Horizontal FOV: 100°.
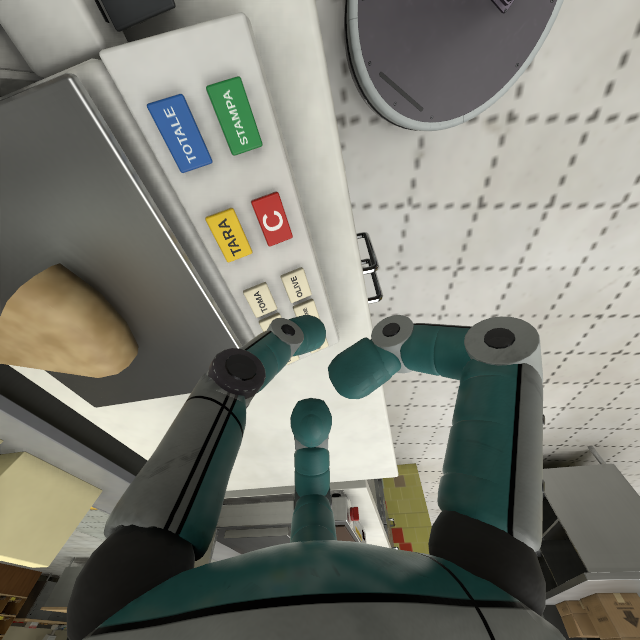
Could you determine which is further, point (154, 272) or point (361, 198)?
point (361, 198)

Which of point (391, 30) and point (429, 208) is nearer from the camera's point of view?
point (391, 30)

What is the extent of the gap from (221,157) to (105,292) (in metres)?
0.190

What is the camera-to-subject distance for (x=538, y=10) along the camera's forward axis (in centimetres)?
64.5

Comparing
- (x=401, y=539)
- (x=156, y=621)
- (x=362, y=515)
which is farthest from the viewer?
(x=401, y=539)

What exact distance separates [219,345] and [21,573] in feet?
39.201

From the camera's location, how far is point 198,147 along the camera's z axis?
0.231 m

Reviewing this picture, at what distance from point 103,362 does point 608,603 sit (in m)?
3.840

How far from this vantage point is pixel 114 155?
0.208 meters

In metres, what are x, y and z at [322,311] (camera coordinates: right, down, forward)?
(0.004, -0.012, 0.378)

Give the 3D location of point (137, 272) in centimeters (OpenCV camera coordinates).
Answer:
(-18.6, -4.8, 27.3)

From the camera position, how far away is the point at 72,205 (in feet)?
0.764

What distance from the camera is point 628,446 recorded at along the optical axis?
7.987 ft

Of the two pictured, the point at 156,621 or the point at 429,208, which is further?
the point at 429,208

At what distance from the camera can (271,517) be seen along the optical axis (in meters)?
0.895

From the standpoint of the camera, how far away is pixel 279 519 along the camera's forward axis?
0.884 metres

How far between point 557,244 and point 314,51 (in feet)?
4.974

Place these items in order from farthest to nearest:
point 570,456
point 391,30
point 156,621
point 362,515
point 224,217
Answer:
1. point 570,456
2. point 362,515
3. point 391,30
4. point 224,217
5. point 156,621

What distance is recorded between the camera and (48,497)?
79.8 centimetres

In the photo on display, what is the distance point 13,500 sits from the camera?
28.72 inches

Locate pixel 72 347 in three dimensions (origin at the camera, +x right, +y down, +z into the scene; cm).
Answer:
(-23.8, 2.6, 25.8)

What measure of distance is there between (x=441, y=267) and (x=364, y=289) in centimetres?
110.7

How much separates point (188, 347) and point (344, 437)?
19.09 inches
